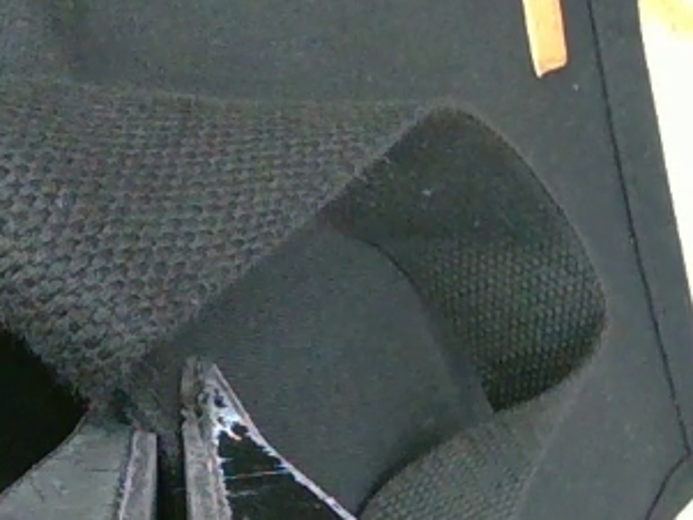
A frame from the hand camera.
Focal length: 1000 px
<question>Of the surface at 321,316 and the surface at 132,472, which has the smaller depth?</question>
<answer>surface at 132,472</answer>
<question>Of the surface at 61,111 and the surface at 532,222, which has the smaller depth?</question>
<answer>surface at 61,111</answer>
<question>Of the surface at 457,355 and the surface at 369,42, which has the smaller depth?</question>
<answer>surface at 369,42</answer>
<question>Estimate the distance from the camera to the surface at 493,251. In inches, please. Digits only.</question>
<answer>10.3</answer>
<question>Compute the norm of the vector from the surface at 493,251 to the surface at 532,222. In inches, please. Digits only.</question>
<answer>0.5</answer>
